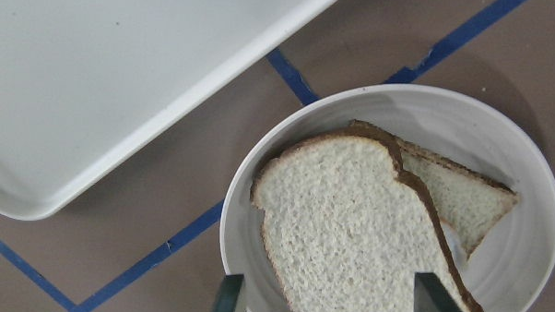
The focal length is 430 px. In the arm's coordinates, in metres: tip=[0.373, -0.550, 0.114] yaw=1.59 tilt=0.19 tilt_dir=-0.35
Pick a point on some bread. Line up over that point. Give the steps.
Bread: at (351, 227)
Going straight down, the gripper lands at: (327, 201)
Offset right in the image ≈ 0.014 m
Offset up in the image ≈ -0.014 m
Image right, in the arm's axes = (cos(yaw), sin(yaw)) = (cos(1.59), sin(1.59)) = (-0.019, 1.000)
Image up, in the arm's axes = (-sin(yaw), cos(yaw)) = (-1.000, -0.019)
Move = offset right × image right + offset up × image up = 0.014 × (-0.019, 1.000) + (-0.014) × (-1.000, -0.019) = (0.014, 0.014) m
Goal = tip + move = (0.373, -0.550) + (0.014, 0.014) = (0.387, -0.536) m
Distance to move = √(0.014² + 0.014²) = 0.01980 m
Lined up before moving (within 0.02 m)? 0.01980 < 0.02, so yes
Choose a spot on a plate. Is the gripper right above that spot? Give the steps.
Plate: at (507, 272)
Going straight down, the gripper lands at: (327, 201)
Offset right in the image ≈ 0.112 m
Offset up in the image ≈ -0.058 m
Image right, in the arm's axes = (cos(yaw), sin(yaw)) = (cos(1.59), sin(1.59)) = (-0.019, 1.000)
Image up, in the arm's axes = (-sin(yaw), cos(yaw)) = (-1.000, -0.019)
Move = offset right × image right + offset up × image up = 0.112 × (-0.019, 1.000) + (-0.058) × (-1.000, -0.019) = (0.056, 0.113) m
Goal = tip + move = (0.373, -0.550) + (0.056, 0.113) = (0.429, -0.437) m
Distance to move = √(0.056² + 0.113²) = 0.126 m
Lined up (within 0.02 m)? 0.126 ≥ 0.02, so no
